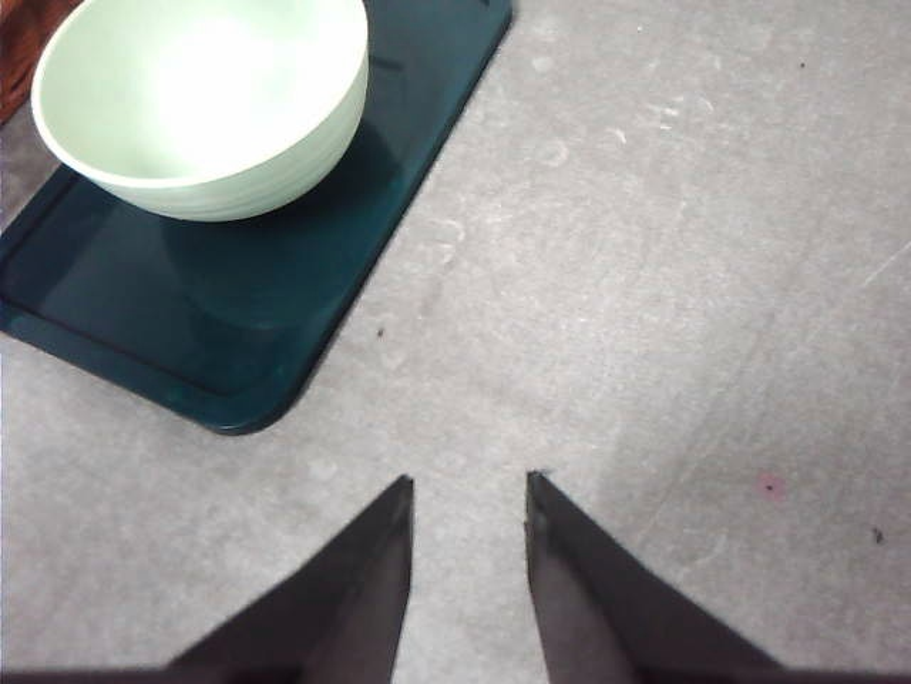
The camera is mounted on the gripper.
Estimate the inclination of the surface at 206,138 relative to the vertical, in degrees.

63

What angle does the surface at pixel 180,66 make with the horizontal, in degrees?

49

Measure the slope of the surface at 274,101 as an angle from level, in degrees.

23

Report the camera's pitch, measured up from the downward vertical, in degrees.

24

